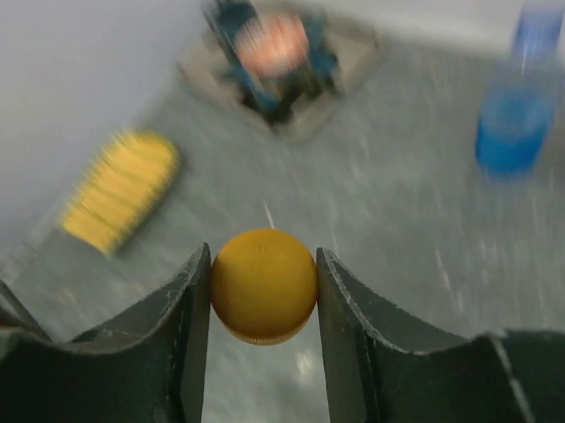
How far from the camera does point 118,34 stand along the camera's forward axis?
0.72m

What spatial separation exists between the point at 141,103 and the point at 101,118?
8.3 centimetres

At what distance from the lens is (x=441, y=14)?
0.61 meters

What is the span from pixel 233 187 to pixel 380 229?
0.758ft

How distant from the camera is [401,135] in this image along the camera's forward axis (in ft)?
1.84

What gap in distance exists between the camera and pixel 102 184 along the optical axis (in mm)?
668

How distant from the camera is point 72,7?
2.107ft

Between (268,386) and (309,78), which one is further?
(309,78)

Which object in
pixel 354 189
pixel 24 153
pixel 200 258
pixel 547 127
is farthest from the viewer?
pixel 24 153

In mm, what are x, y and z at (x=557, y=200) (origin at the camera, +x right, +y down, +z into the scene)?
(314, -13, 458)

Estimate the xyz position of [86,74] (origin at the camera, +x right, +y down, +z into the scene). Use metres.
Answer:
(-0.358, -0.251, 0.706)

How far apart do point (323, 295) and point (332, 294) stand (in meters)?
0.02

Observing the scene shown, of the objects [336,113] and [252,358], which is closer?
[252,358]

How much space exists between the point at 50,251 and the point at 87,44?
37.0cm

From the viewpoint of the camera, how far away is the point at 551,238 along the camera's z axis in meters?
0.44

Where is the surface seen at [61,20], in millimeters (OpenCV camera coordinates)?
(-368, -318, 637)

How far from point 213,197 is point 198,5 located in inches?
19.08

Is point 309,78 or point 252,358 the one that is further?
point 309,78

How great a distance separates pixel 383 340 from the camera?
69 millimetres

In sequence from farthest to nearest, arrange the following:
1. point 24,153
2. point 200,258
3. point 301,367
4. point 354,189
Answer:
1. point 24,153
2. point 354,189
3. point 301,367
4. point 200,258

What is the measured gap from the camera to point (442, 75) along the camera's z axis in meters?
0.59

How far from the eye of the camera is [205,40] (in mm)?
813

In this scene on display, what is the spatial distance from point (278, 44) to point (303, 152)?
195 millimetres
